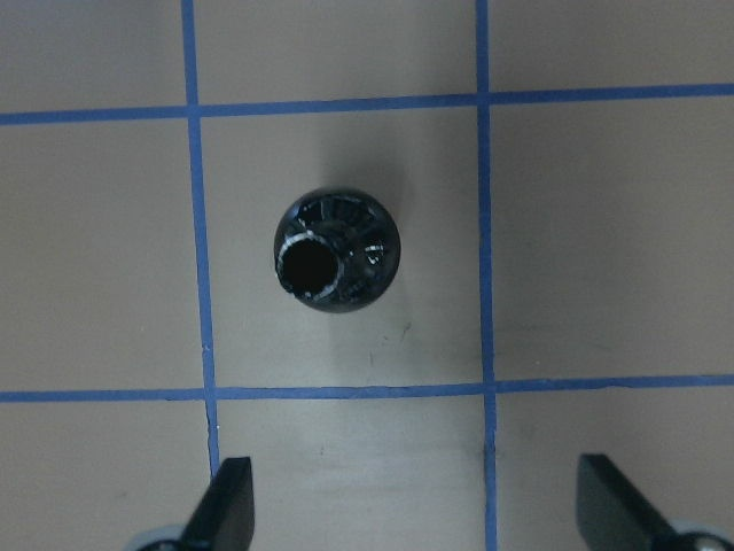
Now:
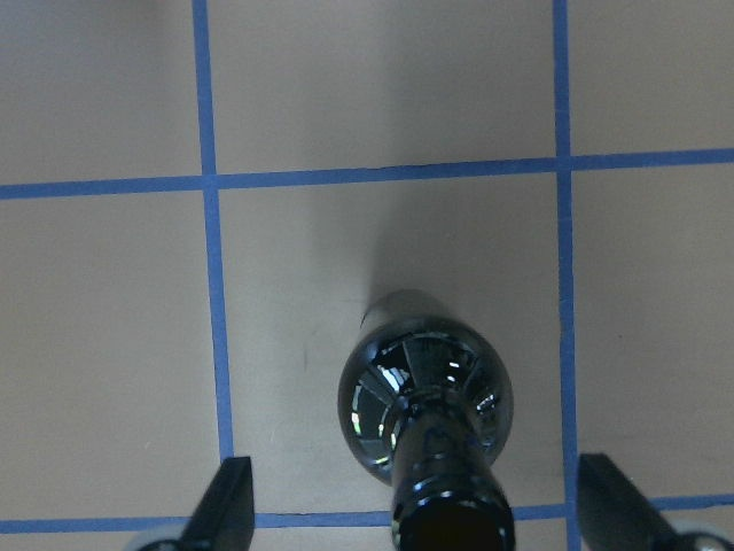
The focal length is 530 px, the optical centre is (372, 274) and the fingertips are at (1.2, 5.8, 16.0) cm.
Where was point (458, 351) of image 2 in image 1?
[363, 212]
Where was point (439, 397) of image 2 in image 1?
[339, 230]
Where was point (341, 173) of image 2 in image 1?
[300, 105]
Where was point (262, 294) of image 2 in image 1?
[236, 204]
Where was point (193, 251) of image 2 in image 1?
[179, 168]
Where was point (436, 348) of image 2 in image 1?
[347, 206]
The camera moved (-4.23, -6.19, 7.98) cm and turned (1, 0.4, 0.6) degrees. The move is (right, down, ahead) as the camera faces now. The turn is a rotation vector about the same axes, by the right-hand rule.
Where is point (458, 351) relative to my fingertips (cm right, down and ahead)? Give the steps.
Match in image 1: (363, 212)
Lens distortion: small
Corrected for the turn = (363, 212) rotated by (-1, -0.4, -0.6) degrees = (359, 221)
Parallax in y = 221 - 351 = -130 px
Pixels from centre = 221 - 274 = -53 px
Depth = (focal length * move down - pixels from centre * move ahead) / parallax = (530 * (-6.19) - (-53) * 7.98) / (-130) = (-3280.7 - (-422.94)) / (-130) = -2857.76 / (-130) = 22.0 cm
Right of the camera = (x - centre x) * depth / focal length = (458 - 372) * 22.0 / 530 = 3.6 cm
Down from the camera = (y - centre y) * depth / focal length = (351 - 274) * 22.0 / 530 = 3.2 cm
From the fingertips = (right, down, depth) - fingertips = (3.6, 3.2, 22.0) - (1.2, 5.8, 16.0) = (2.4, -2.6, 6.0) cm
Would closing now pinch that exact spot? no
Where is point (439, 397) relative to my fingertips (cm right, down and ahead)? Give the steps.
Match in image 1: (339, 230)
Lens distortion: small
Corrected for the turn = (339, 230) rotated by (-1, -0.4, -0.6) degrees = (335, 240)
Parallax in y = 240 - 397 = -157 px
Pixels from centre = 240 - 274 = -34 px
Depth = (focal length * move down - pixels from centre * move ahead) / parallax = (530 * (-6.19) - (-34) * 7.98) / (-157) = (-3280.7 - (-271.32)) / (-157) = -3009.38 / (-157) = 19.2 cm
Right of the camera = (x - centre x) * depth / focal length = (439 - 372) * 19.2 / 530 = 2.4 cm
Down from the camera = (y - centre y) * depth / focal length = (397 - 274) * 19.2 / 530 = 4.5 cm
From the fingertips = (right, down, depth) - fingertips = (2.4, 4.5, 19.2) - (1.2, 5.8, 16.0) = (1.2, -1.3, 3.2) cm
Would closing now pinch that exact spot? no
